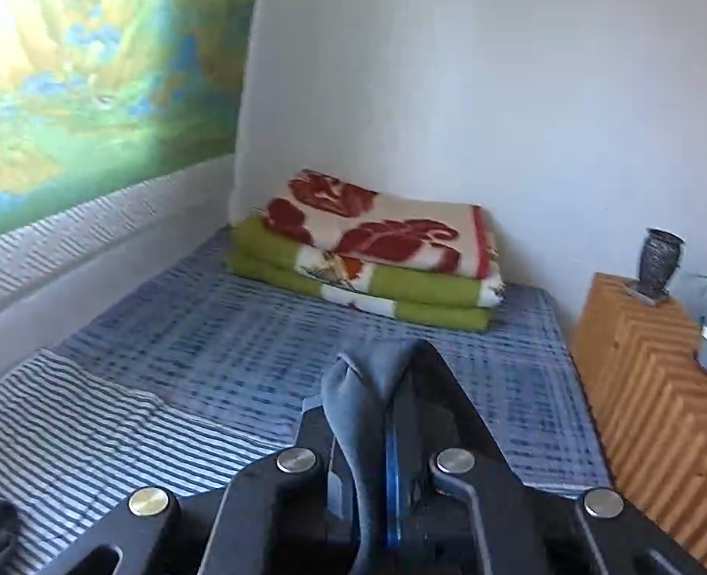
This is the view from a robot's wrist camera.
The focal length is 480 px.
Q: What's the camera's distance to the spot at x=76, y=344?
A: 111.2 centimetres.
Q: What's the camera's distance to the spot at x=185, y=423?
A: 95.0 centimetres.
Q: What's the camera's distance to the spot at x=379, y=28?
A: 163.9 centimetres.
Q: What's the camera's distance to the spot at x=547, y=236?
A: 179.7 centimetres.
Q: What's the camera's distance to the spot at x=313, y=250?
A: 151.6 centimetres.
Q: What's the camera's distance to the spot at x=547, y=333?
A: 155.1 centimetres.
